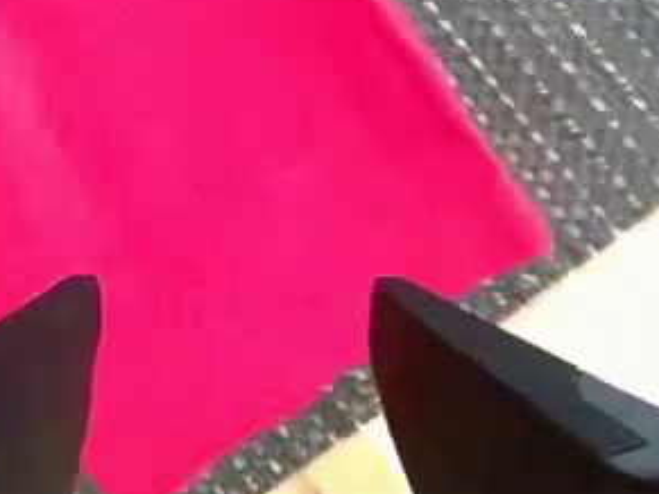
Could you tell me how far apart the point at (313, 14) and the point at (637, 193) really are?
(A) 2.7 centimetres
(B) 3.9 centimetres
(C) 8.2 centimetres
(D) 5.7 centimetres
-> (C) 8.2 centimetres
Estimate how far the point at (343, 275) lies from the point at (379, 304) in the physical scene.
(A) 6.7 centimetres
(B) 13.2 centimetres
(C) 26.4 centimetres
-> (A) 6.7 centimetres
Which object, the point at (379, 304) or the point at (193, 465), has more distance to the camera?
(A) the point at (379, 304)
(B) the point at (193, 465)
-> (B) the point at (193, 465)
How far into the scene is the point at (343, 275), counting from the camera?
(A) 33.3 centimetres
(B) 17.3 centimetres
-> (B) 17.3 centimetres
